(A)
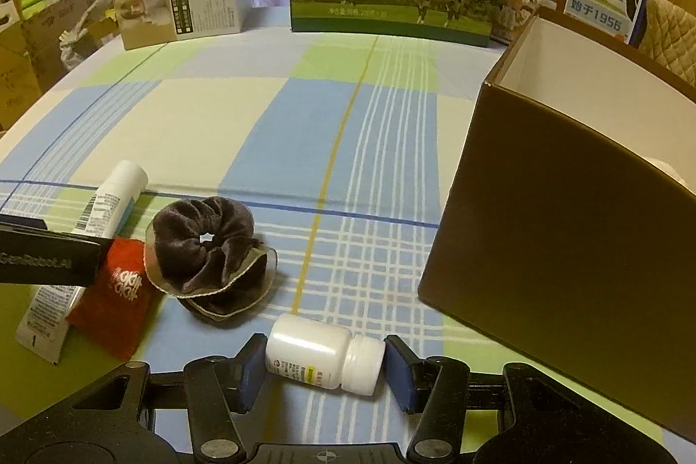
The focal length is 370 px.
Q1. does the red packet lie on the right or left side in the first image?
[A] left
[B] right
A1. [A] left

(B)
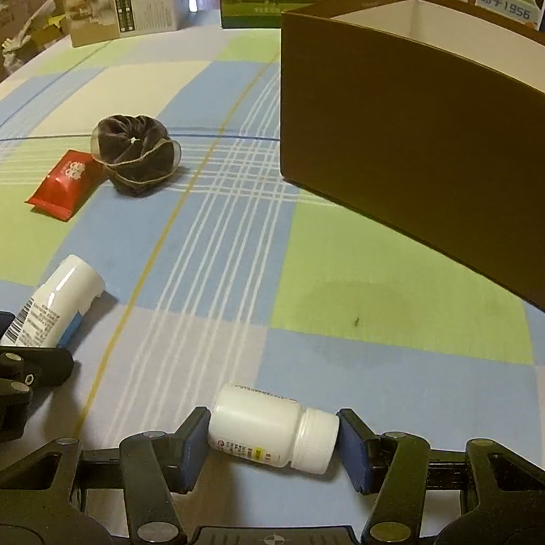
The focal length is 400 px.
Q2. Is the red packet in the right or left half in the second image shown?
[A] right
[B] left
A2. [B] left

